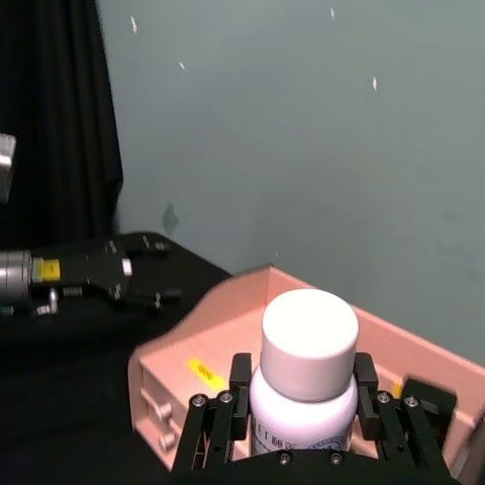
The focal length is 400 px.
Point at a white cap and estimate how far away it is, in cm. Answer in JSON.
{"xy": [309, 328], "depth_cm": 13.5}
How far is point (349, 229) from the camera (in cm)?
57.6
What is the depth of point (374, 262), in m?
0.556
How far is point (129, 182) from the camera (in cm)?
102.1
